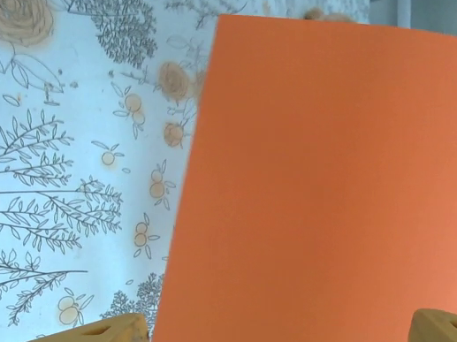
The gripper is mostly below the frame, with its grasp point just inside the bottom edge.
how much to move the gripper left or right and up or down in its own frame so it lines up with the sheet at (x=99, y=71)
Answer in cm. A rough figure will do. Left by 11 cm, up by 5 cm.
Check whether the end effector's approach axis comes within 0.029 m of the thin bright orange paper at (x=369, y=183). No.
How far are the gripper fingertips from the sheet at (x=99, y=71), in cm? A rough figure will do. Roughly 19 cm.
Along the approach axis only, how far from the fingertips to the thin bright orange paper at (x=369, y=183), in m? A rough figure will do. Roughly 0.07 m.
